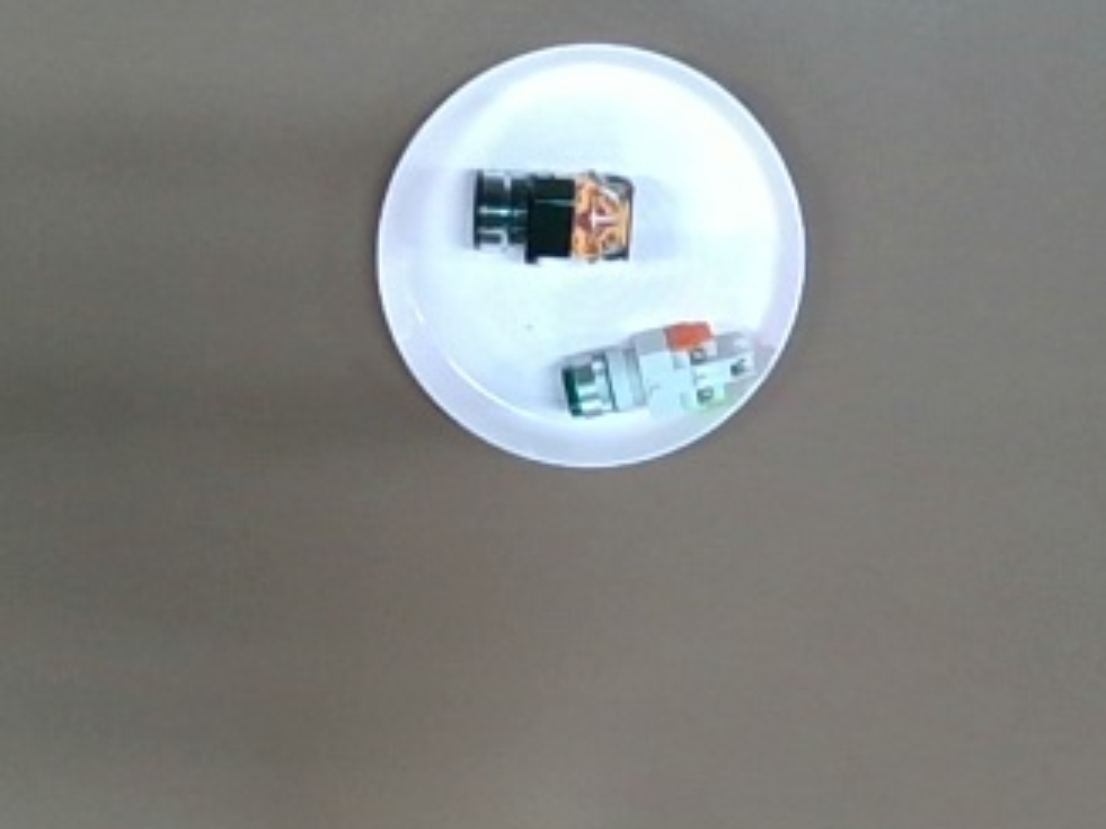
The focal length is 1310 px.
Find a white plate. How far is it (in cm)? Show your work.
Pixel: (485, 326)
Endpoints: (377, 255), (803, 255)
Size in the image = 803 - 377 = 426 px
Actual size ≈ 18.6 cm
Distance from the camera = focal length × actual size / size in the image = 1310 × 18.6 / 426 = 57.2 cm
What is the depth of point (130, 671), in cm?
64.5
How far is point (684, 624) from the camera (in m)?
0.645
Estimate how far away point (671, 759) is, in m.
0.671
